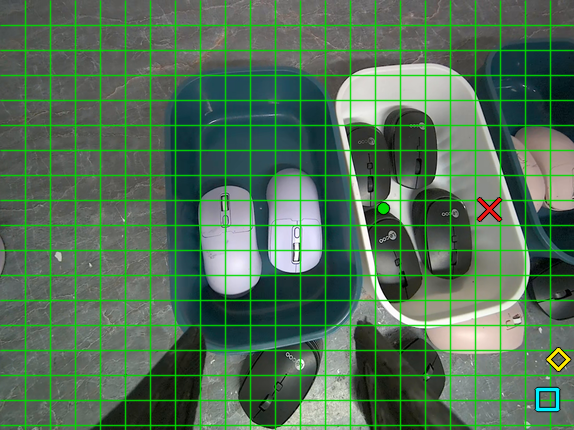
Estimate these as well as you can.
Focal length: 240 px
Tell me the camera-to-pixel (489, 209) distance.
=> 26.5 cm.
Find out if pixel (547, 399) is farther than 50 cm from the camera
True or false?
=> False
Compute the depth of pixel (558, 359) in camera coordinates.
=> About 29.5 cm.
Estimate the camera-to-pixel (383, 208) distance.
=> 30.0 cm.
